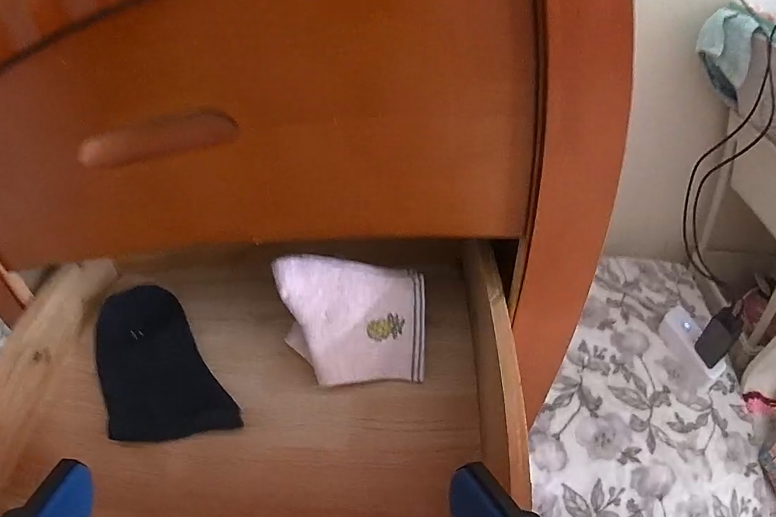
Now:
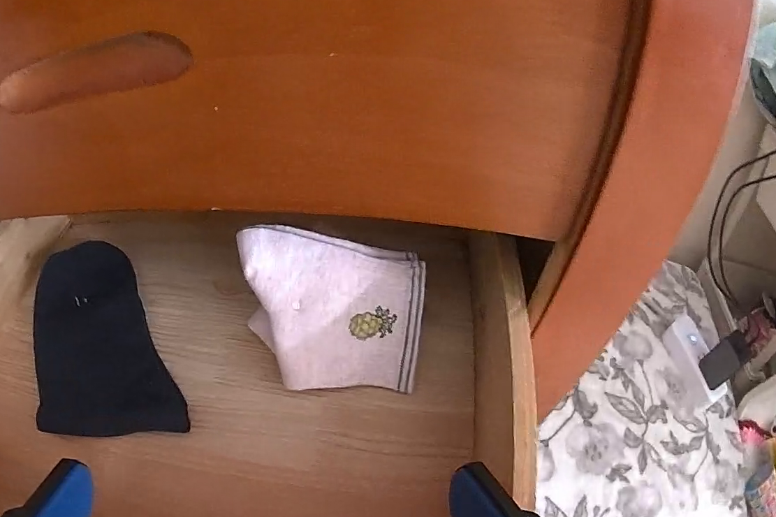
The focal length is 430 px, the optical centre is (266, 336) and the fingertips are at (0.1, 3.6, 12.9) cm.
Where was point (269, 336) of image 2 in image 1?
[302, 346]
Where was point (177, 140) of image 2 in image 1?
[226, 188]
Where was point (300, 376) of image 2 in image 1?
[331, 374]
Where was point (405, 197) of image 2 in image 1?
[397, 218]
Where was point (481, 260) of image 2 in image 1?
[472, 274]
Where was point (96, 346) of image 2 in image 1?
[156, 367]
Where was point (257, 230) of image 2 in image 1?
[288, 259]
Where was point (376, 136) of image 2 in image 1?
[371, 174]
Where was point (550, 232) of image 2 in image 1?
[509, 232]
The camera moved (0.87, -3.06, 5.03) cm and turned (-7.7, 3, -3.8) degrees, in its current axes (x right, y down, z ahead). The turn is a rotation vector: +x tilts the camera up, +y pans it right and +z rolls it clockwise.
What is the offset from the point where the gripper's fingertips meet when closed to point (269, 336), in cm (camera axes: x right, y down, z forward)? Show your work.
Same point in image 1: (302, 346)
Lens distortion: small
Corrected for the turn = (302, 346) rotated by (7.7, -3, 3.8) degrees = (281, 290)
Shift in y = 290 - 336 = -46 px
Pixels from centre = 290 - 336 = -46 px
Depth = (focal length * move down - pixels from centre * move ahead) / shift = (430 * (-3.06) - (-46) * 5.03) / (-46) = (-1315.8 - (-231.38)) / (-46) = -1084.42 / (-46) = 23.6 cm
Right of the camera = (x - centre x) * depth / focal length = (269 - 266) * 23.6 / 430 = 0.2 cm
Down from the camera = (y - centre y) * depth / focal length = (336 - 336) * 23.6 / 430 = 0.0 cm
From the fingertips = (right, down, depth) - fingertips = (0.2, 0.0, 23.6) - (0.1, 3.6, 12.9) = (0.1, -3.6, 10.7) cm
Between the fingers? no
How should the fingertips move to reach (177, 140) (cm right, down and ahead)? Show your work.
Same point in image 1: (226, 188)
Lens distortion: too large to triangulate
Estimated depth ≈ 14.9 cm
Right of the camera ≈ -3.4 cm
Down from the camera ≈ -7.5 cm
From the fingertips = (right, down, depth) - fingertips = (-3.4, -7.5, 14.9) - (0.1, 3.6, 12.9) = (-3.5, -11.1, 2.0) cm
Between the fingers? no
